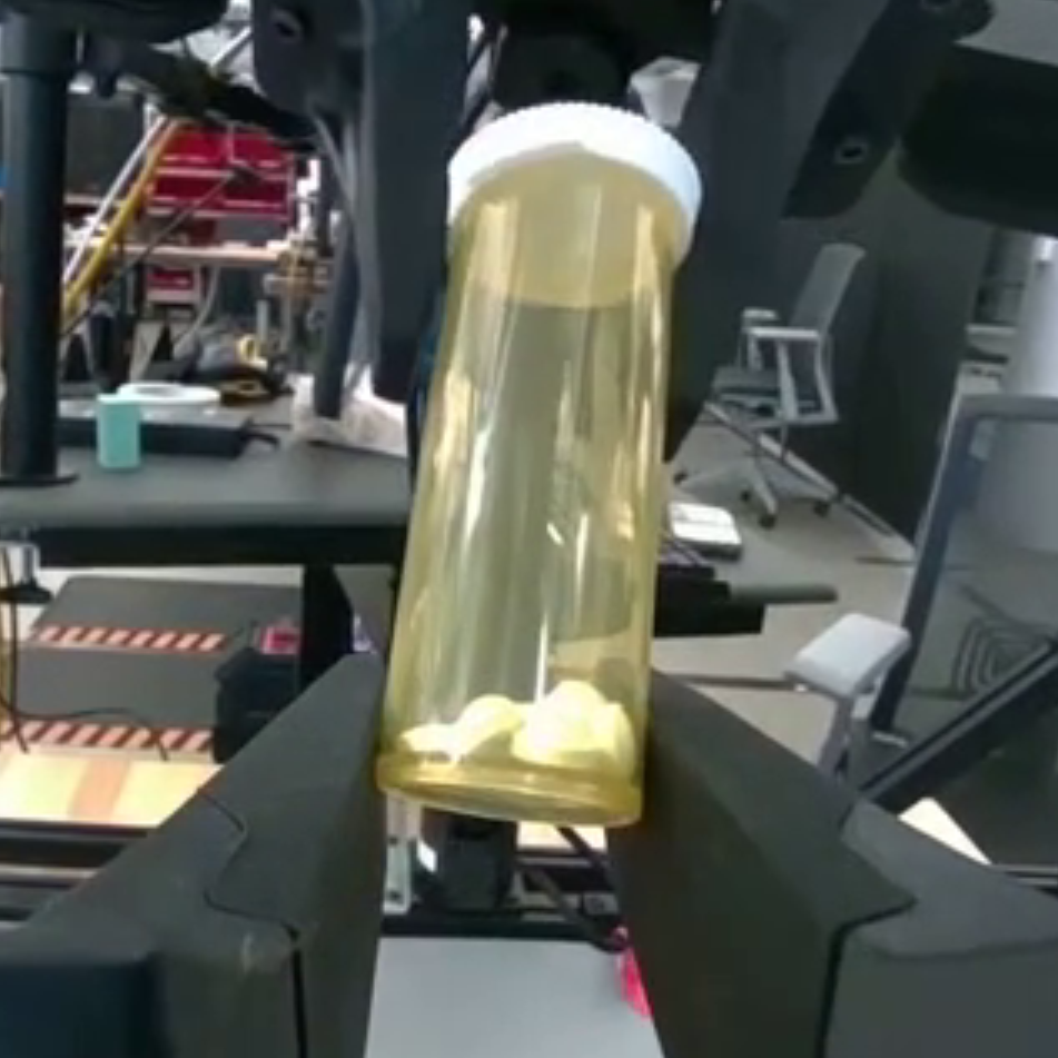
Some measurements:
The small yellow bottle at (525, 622) has a width of 21 mm.
